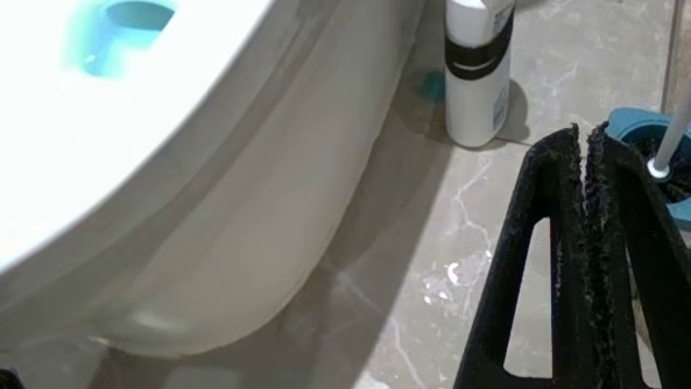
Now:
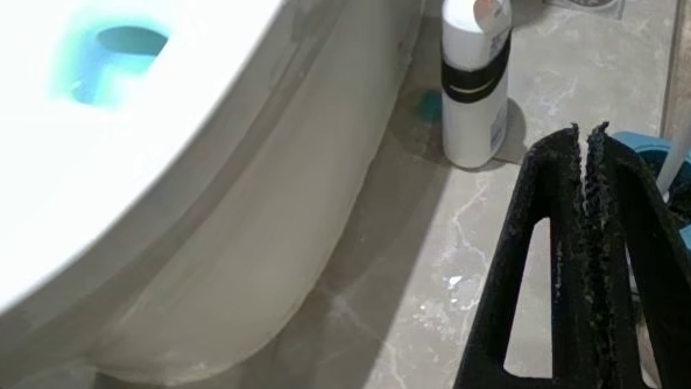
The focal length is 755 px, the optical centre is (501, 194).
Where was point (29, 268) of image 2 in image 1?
[49, 218]
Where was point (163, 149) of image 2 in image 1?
[178, 107]
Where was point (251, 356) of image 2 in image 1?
[257, 330]
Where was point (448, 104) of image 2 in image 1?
[451, 82]
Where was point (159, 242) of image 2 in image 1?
[171, 202]
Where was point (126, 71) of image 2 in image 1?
[133, 45]
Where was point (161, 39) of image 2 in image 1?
[167, 13]
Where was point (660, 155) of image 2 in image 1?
[659, 130]
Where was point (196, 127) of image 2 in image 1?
[209, 86]
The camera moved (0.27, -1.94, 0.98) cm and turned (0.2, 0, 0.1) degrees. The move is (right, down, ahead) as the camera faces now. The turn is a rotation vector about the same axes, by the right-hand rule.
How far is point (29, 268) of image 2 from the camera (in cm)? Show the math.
Match in image 1: (49, 218)
Lens distortion: small
Without the rotation = (49, 218) rotated by (-0.2, 0, -0.1) degrees = (49, 221)
Parallax in y = 221 - 268 = -47 px
Pixels from centre = 221 - 194 = 27 px
Depth = (focal length × move down - pixels from centre × move ahead) / parallax = (755 × (-1.94) - 27 × 0.98) / (-47) = (-1464.7 - 26.46) / (-47) = -1491.16 / (-47) = 31.7 cm
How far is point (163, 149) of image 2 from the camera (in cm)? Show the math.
Match in image 1: (178, 107)
Lens distortion: small
Without the rotation = (178, 107) rotated by (-0.2, 0, -0.1) degrees = (178, 110)
Parallax in y = 110 - 149 = -39 px
Pixels from centre = 110 - 194 = -84 px
Depth = (focal length × move down - pixels from centre × move ahead) / parallax = (755 × (-1.94) - (-84) × 0.98) / (-39) = (-1464.7 - (-82.32)) / (-39) = -1382.38 / (-39) = 35.4 cm
